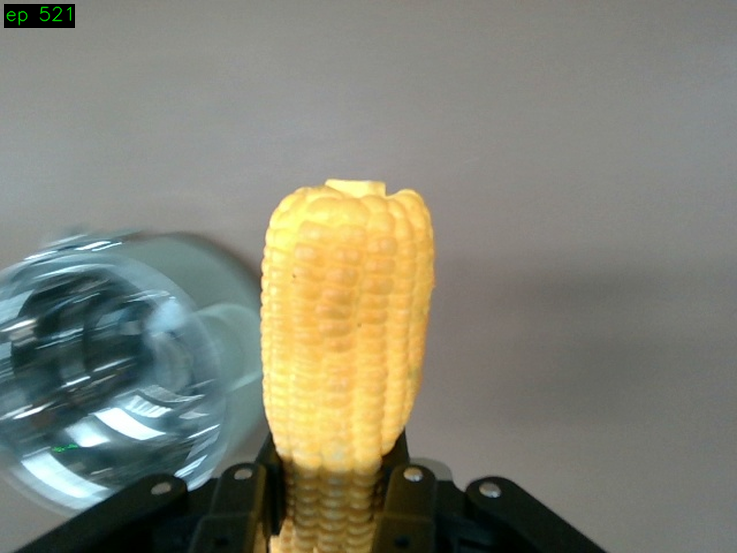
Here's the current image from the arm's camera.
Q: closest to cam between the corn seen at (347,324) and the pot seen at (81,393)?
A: The corn
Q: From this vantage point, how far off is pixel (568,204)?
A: 407 mm
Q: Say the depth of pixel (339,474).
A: 120 mm
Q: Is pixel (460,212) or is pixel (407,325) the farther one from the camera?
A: Pixel (460,212)
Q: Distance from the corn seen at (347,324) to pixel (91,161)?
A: 487 mm
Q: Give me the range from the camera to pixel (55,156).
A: 479 mm
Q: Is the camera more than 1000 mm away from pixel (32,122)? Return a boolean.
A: False
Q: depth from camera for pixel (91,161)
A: 473 mm
